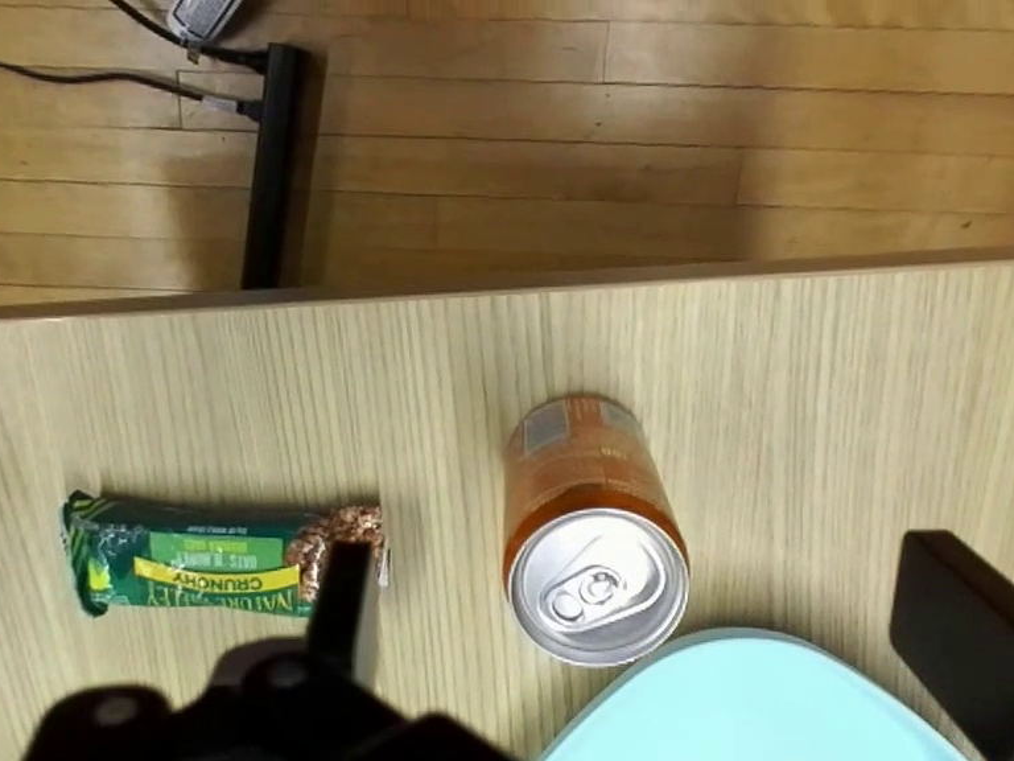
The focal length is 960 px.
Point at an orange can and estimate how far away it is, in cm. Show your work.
Position in the image: (596, 550)
Edge pixels: (504, 563), (667, 502)
Size in the image = sqrt((667 - 504)^2 + (563 - 502)^2) = 174 px
Real size ≈ 5.4 cm
Depth = focal length * real size / size in the image = 960 * 5.4 / 174 = 29.8 cm
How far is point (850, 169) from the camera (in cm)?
101.9
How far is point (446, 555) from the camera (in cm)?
40.4
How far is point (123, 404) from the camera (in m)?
0.385
